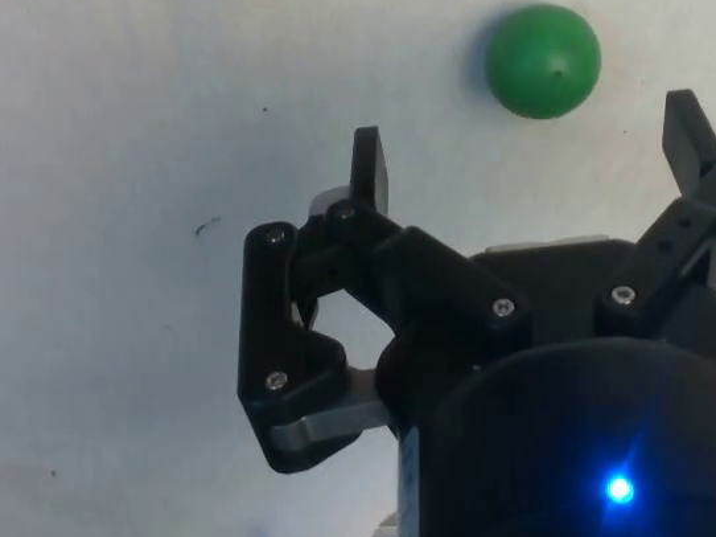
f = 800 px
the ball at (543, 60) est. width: 1.7 in
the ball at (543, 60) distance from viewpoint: 11.7 in
